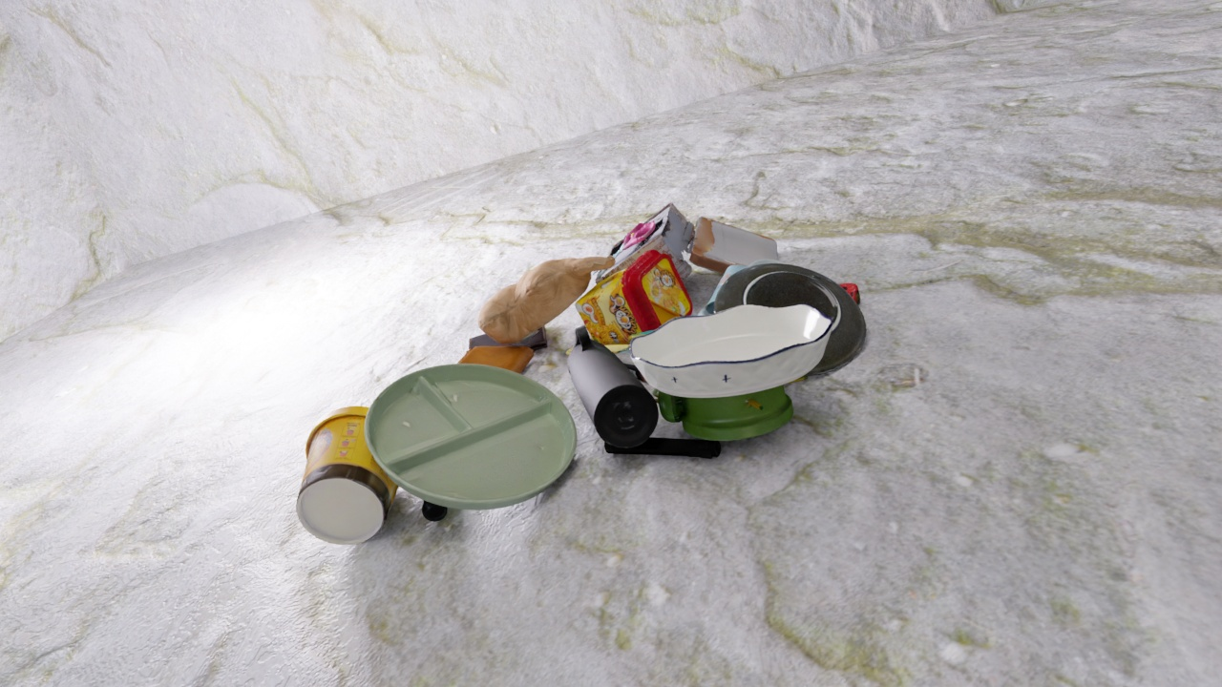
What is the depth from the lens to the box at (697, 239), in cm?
131.9
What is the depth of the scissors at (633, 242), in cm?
128.6
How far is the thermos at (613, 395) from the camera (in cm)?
100.1
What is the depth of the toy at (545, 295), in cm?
124.8
